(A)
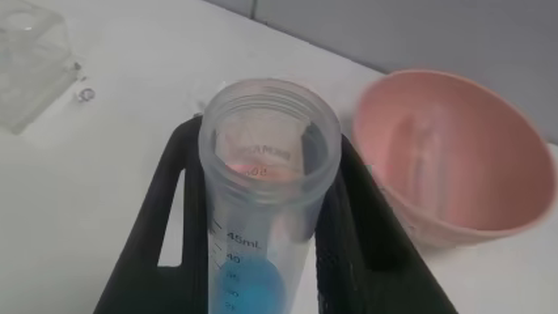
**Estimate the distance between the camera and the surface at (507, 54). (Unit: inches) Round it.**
The depth of the surface at (507, 54) is 16 in.

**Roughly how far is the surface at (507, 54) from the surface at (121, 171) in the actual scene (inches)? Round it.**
distance from the surface at (507, 54) to the surface at (121, 171) is roughly 14 in

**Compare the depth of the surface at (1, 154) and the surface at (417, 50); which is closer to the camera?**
Weighing the surface at (1, 154) against the surface at (417, 50) for camera distance, the nearer is the surface at (1, 154).

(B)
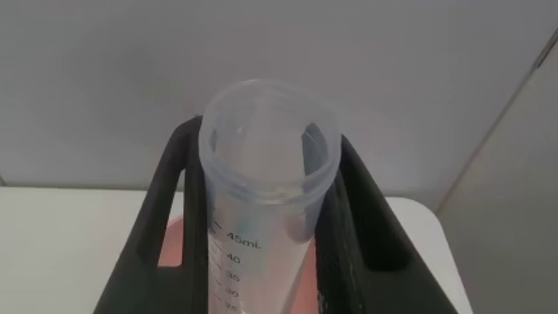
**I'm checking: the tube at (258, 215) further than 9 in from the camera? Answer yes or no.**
No.

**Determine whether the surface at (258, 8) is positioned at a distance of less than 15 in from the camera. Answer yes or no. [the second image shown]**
Yes.

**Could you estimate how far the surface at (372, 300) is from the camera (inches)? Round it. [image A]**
Measured from the camera, the surface at (372, 300) is 3 in away.

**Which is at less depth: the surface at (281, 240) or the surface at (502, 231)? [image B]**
Depth-wise, of the surface at (281, 240) and the surface at (502, 231), the nearer is the surface at (281, 240).

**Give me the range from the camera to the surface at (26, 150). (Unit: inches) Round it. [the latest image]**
The range from the camera to the surface at (26, 150) is 13 in.

